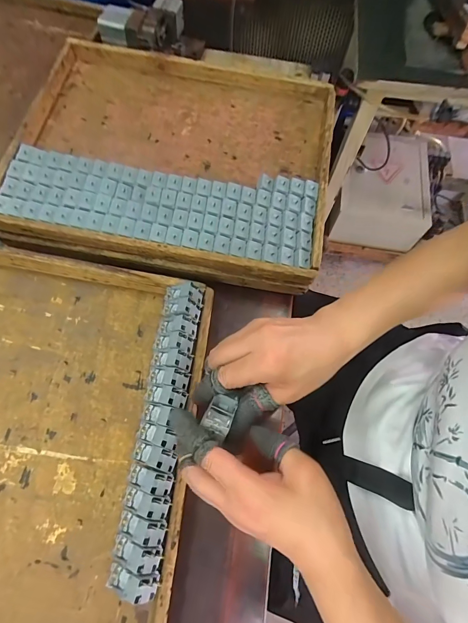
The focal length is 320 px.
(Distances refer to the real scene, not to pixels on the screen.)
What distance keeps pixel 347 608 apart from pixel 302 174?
1.845 feet

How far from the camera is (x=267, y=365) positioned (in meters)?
0.261

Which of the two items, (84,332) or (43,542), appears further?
(84,332)

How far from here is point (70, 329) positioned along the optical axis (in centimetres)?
44.9

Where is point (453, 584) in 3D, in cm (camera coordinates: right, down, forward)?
(13.2, 16.5, 19.3)

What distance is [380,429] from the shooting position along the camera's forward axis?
1.099ft

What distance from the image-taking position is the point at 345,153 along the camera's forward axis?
0.884m

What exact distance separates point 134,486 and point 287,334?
264mm

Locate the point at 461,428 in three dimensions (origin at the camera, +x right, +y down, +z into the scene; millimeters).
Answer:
(157, 81, 224)

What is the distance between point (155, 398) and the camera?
0.411 m

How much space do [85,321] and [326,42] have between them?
3.860 ft

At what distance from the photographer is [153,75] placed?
2.018 ft

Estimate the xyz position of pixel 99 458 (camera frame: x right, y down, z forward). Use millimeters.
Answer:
(-170, 185, 397)

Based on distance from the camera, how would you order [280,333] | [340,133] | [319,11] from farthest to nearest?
1. [340,133]
2. [319,11]
3. [280,333]

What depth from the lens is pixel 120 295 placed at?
0.480 metres

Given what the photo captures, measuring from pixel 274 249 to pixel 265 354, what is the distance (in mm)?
252

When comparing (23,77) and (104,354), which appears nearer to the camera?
(104,354)

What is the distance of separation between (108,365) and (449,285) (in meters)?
0.414

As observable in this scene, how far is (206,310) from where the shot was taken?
46.4 centimetres

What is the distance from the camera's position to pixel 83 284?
18.69 inches

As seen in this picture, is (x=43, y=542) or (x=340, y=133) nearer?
(x=43, y=542)

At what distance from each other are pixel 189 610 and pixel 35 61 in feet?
3.233

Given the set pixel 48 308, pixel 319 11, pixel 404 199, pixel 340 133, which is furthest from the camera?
pixel 340 133
